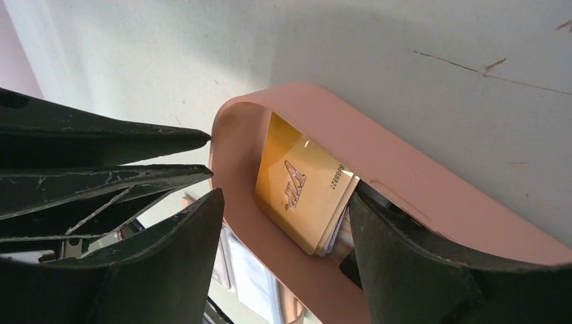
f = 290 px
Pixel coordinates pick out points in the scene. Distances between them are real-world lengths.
The distance of the spot at pixel (488,154) from the spot at pixel (92,115) is about 6.6 inches.
The range from the camera to the spot at pixel (284,109) is 4.6 inches.
Along the camera's viewing axis, the spot at pixel (14,103) is 4.6 inches out.
From the camera's viewpoint, the farther of the spot at pixel (330,250) and the spot at pixel (92,115) is the spot at pixel (330,250).
